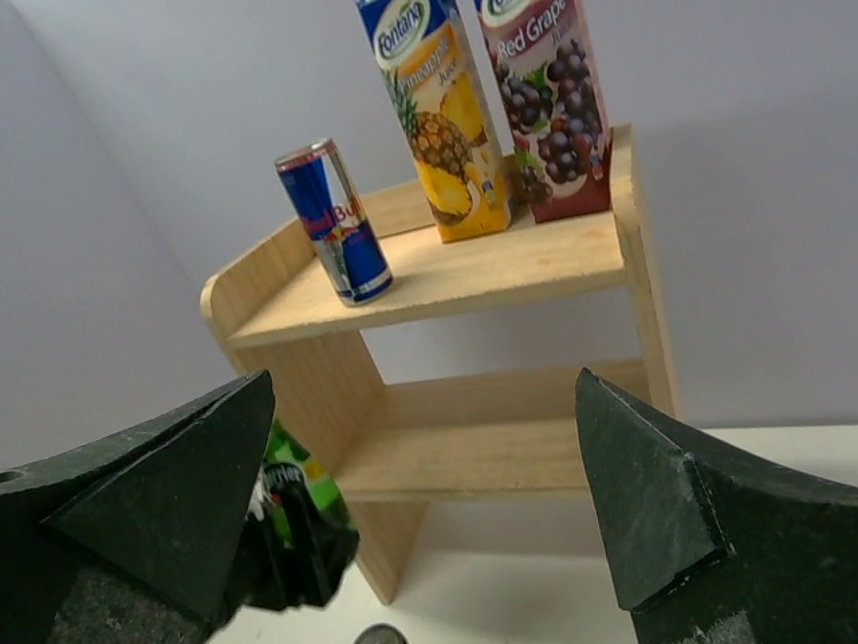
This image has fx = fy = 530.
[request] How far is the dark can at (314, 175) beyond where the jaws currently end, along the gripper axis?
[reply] 265mm
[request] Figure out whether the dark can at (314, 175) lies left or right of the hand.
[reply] Left
